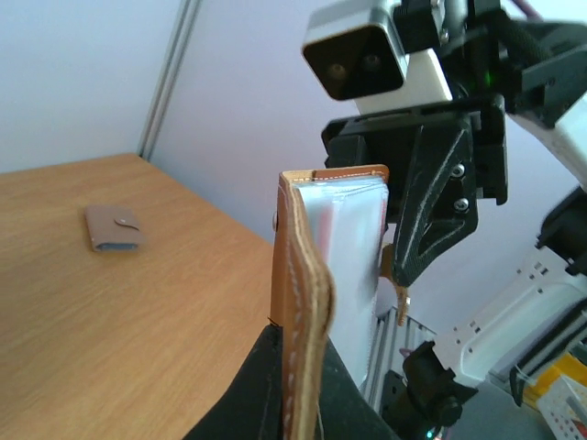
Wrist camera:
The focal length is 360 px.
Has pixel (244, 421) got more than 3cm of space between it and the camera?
yes
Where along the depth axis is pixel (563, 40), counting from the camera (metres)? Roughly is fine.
0.24m.
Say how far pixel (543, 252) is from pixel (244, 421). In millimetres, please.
Roughly 474mm.
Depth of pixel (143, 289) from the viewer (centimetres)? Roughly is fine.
About 55cm.
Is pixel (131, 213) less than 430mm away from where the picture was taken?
no
